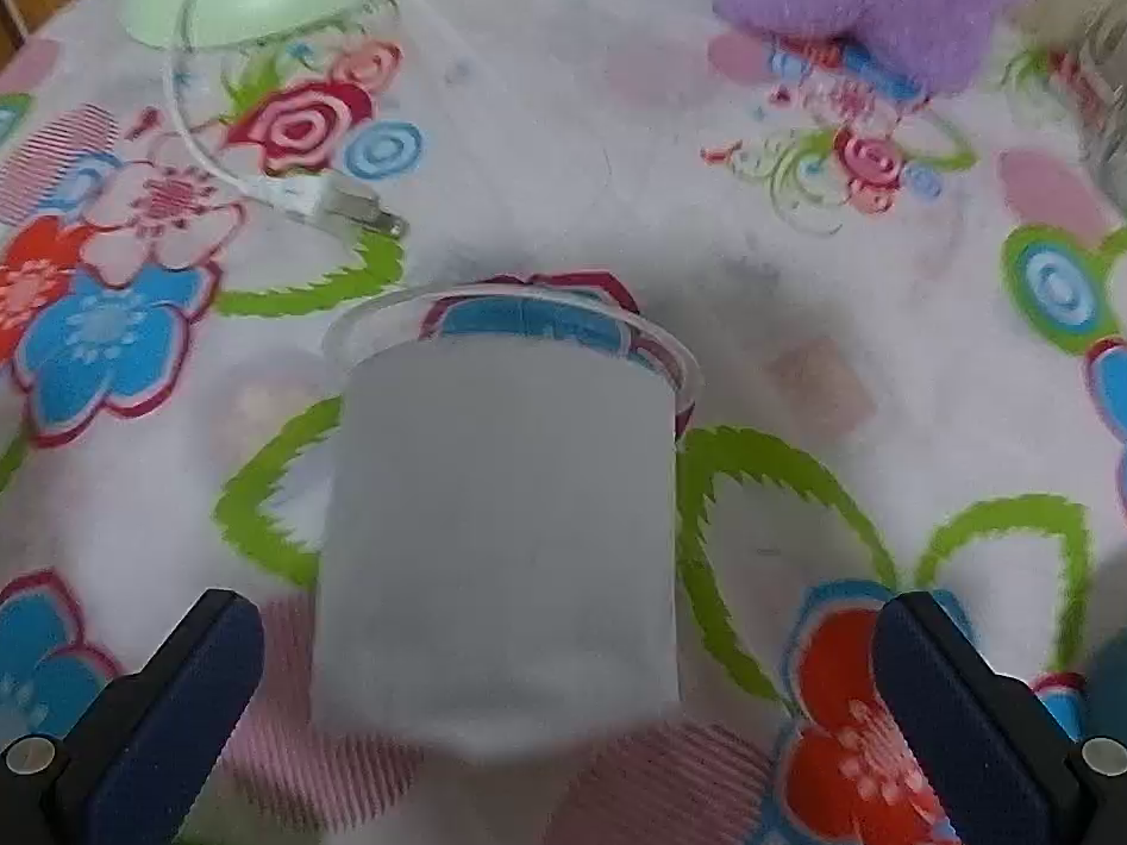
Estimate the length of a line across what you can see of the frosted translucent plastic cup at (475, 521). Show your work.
Physical span ≈ 6.1 cm
Endpoints: (327, 513), (676, 532)
Apparent span = √((676 - 327)² + (532 - 513)²) = 350 px
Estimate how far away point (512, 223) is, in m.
0.22
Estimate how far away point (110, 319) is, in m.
0.20
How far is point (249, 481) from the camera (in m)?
0.18
